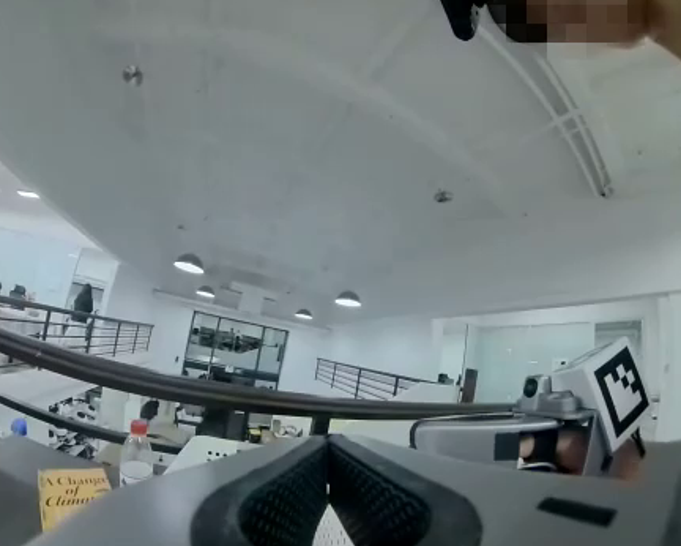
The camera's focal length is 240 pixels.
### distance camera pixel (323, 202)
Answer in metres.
3.6 m

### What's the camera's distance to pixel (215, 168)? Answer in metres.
3.0 m

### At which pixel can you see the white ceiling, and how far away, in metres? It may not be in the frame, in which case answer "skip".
(284, 95), 2.2 m

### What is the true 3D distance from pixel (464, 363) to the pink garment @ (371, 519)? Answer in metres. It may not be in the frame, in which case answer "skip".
skip

